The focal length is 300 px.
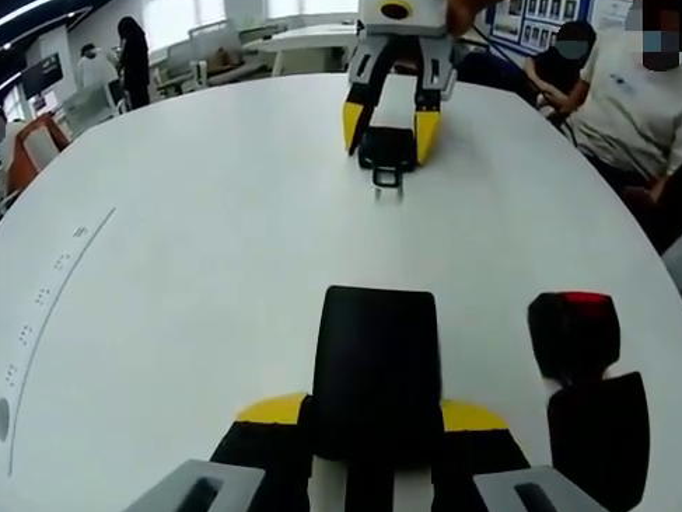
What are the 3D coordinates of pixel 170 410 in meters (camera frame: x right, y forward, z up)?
(-0.090, 0.120, -0.077)

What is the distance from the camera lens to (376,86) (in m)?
0.261

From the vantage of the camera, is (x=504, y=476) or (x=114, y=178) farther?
(x=114, y=178)

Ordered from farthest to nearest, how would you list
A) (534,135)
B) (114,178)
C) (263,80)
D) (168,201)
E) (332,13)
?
(332,13) → (263,80) → (534,135) → (114,178) → (168,201)

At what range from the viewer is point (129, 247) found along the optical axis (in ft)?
0.675

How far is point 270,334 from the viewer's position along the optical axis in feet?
0.497

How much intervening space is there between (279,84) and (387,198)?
1.443 feet

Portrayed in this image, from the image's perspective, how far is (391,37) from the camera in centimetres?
23.5

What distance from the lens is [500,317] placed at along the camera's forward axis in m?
0.150

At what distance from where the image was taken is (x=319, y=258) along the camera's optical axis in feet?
0.616

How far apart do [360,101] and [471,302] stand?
0.692 feet

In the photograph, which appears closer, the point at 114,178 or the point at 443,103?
the point at 114,178

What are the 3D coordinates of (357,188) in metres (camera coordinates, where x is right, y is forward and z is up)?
(0.013, 0.239, 0.055)

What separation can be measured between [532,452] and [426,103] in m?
0.272

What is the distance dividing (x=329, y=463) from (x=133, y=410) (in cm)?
11.0

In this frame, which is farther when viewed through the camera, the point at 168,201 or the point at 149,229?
the point at 168,201

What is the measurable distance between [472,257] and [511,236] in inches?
1.76

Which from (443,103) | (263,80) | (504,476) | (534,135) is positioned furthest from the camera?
(263,80)

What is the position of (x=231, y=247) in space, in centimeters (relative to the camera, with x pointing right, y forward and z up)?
(-7.6, 19.8, 0.6)

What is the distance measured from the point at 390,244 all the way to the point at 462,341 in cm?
7.9

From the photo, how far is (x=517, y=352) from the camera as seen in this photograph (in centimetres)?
13.4

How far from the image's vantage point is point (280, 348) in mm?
146

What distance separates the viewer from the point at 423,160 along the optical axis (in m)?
0.249
